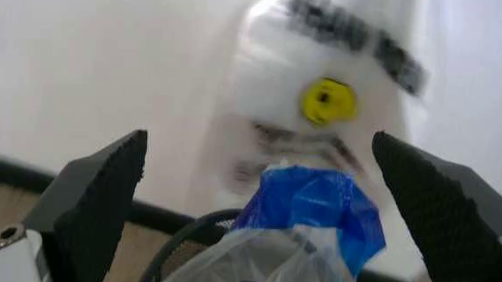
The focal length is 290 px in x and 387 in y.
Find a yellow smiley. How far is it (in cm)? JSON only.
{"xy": [328, 101], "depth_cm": 41.3}
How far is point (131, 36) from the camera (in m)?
0.385
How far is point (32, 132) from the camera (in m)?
0.447
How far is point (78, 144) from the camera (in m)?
0.459
